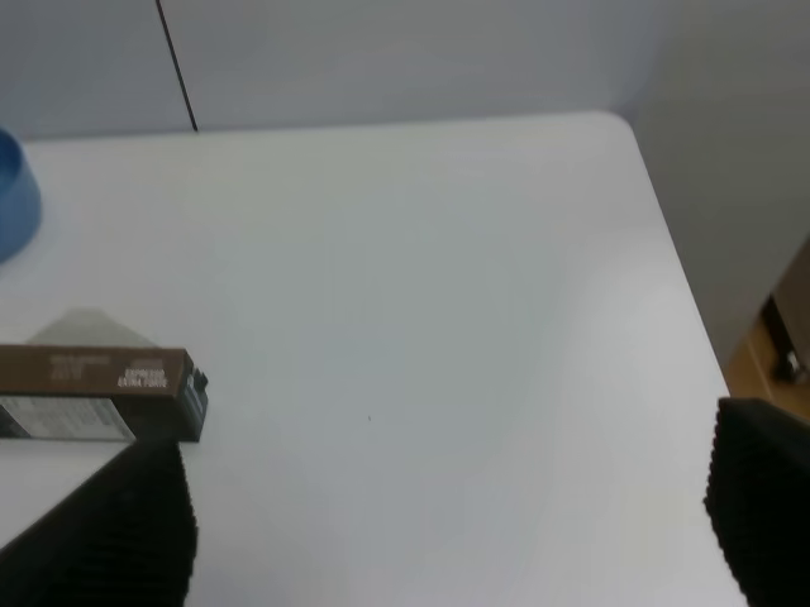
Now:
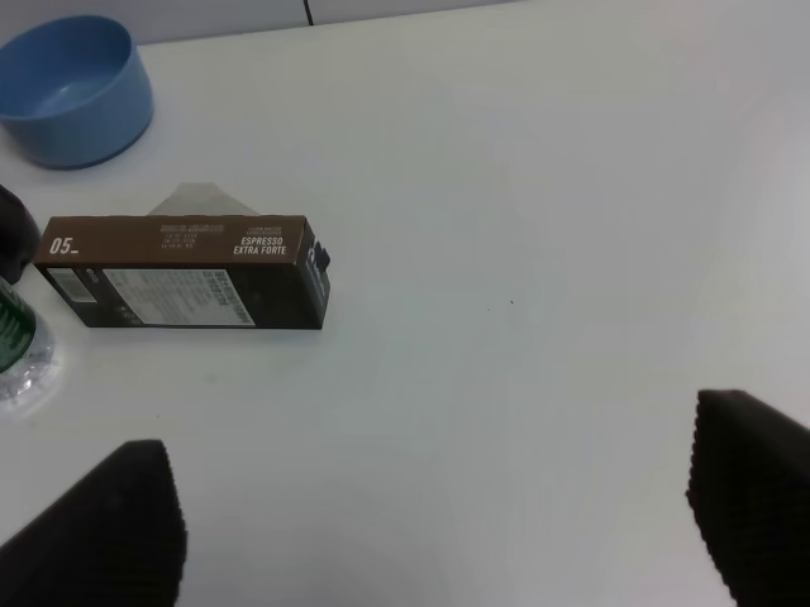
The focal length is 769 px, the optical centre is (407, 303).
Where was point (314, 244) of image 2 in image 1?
[193, 371]
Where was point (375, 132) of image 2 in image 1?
[254, 245]
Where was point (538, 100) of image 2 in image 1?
[400, 221]
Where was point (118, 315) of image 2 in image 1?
[7, 430]
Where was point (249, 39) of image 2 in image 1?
[137, 144]
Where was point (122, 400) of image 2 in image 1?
[9, 512]
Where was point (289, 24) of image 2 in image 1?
[175, 128]
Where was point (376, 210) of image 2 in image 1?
[253, 323]
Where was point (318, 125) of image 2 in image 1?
[201, 236]
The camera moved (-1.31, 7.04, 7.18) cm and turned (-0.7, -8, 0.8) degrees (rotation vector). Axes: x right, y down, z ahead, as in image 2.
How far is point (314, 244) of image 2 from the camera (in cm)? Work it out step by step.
Match in image 1: (193, 371)
Lens distortion: small
Corrected for the turn = (193, 371) rotated by (0.7, 8, -0.8) degrees = (306, 362)
Disparity in y = 362 - 244 = 118 px
Pixels from centre = 362 - 303 = 59 px
Depth = (focal length · move down - pixels from centre · move ahead) / disparity = (769 · 7.04 - 59 · 7.18) / 118 = (5413.76 - 423.62) / 118 = 4990.14 / 118 = 42.3 cm
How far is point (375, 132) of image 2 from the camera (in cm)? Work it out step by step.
Match in image 1: (254, 245)
Lens distortion: small
Corrected for the turn = (254, 245) rotated by (0.7, 8, -0.8) degrees = (362, 238)
Disparity in y = 238 - 132 = 106 px
Pixels from centre = 238 - 303 = -65 px
Depth = (focal length · move down - pixels from centre · move ahead) / disparity = (769 · 7.04 - (-65) · 7.18) / 106 = (5413.76 - (-466.7)) / 106 = 5880.46 / 106 = 55.5 cm
